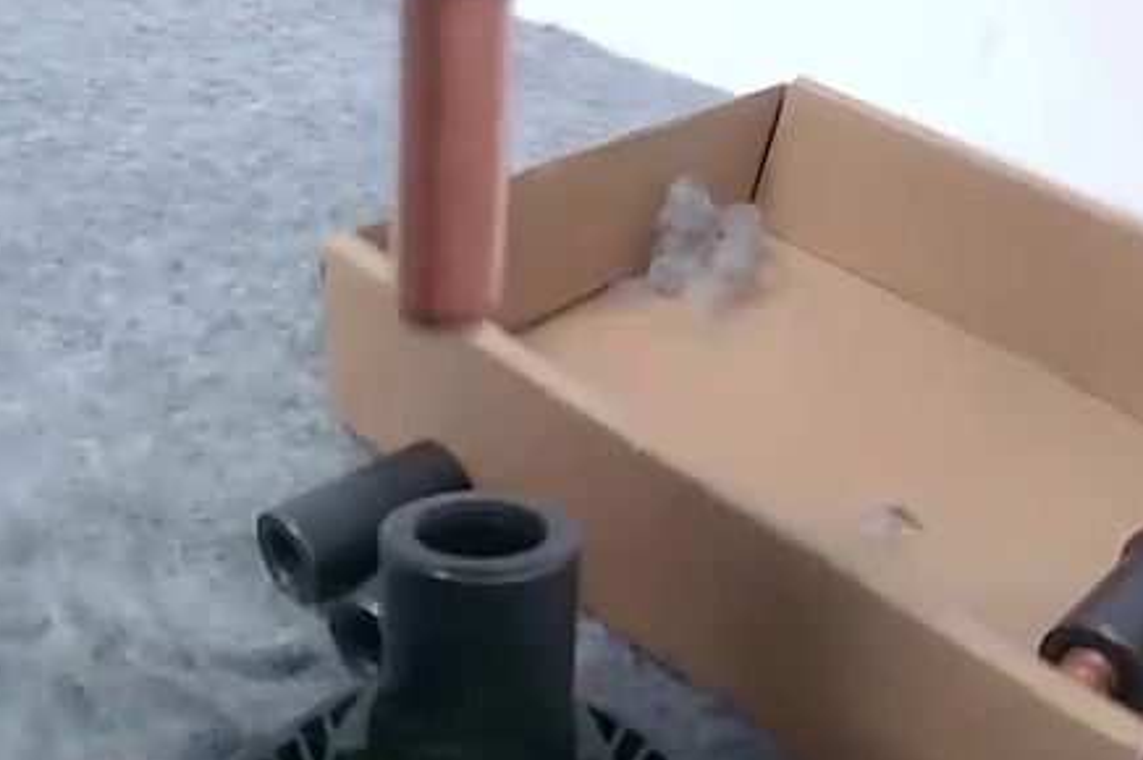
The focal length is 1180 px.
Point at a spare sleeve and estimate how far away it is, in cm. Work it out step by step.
Location: (355, 522)
Opposite edges: (271, 571), (465, 474)
Size in pixels = sqrt((465 - 271)**2 + (571 - 474)**2) = 217 px
Real size ~ 3.8 cm
Distance = focal length * real size / size in pixels = 1180 * 3.8 / 217 = 20.7 cm
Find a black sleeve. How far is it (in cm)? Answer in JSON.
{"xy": [470, 622], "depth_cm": 11.2}
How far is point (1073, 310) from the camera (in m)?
0.274
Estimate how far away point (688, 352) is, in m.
0.273
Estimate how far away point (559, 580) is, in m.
0.116
